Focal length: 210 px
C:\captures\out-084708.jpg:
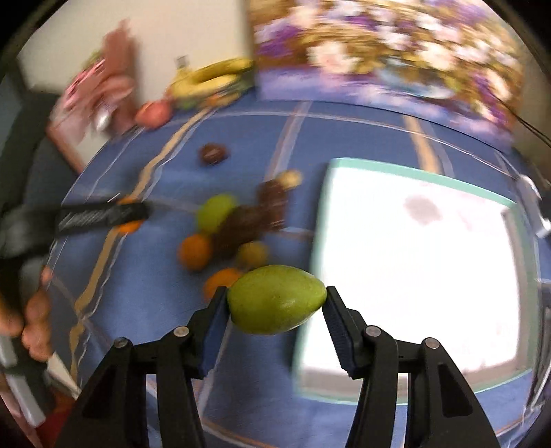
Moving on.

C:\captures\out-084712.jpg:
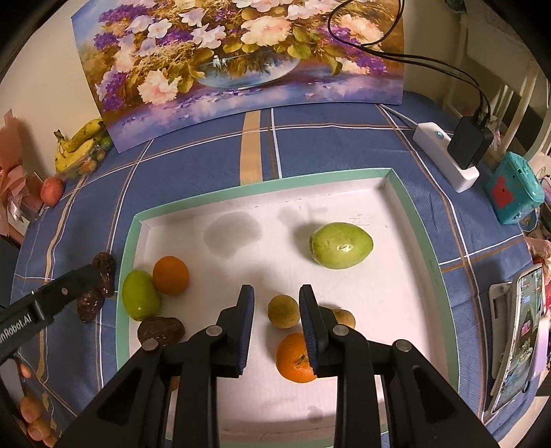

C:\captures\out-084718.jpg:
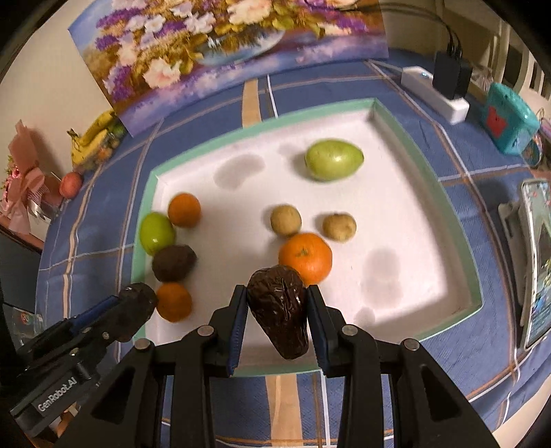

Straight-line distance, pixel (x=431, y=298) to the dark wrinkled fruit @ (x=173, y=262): 222 millimetres.
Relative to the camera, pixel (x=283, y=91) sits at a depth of 267 millimetres.
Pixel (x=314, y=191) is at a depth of 191 millimetres.
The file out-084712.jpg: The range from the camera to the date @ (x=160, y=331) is 147 millimetres.
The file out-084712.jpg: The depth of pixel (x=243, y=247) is 202 millimetres.
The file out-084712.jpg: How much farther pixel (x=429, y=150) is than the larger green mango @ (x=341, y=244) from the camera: 72 millimetres.
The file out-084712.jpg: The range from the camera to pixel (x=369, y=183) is 207 millimetres.
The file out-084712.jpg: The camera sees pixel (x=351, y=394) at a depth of 45 millimetres.
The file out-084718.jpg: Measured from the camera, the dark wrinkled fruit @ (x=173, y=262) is 173 millimetres away.
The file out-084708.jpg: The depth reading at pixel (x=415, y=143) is 251 millimetres.
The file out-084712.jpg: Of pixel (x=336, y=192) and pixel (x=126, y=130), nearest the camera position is pixel (x=336, y=192).
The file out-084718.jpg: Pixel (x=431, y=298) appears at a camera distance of 129 millimetres.
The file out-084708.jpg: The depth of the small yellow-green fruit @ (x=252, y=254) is 189 millimetres.
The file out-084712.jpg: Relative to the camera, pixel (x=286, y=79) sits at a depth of 275 millimetres.
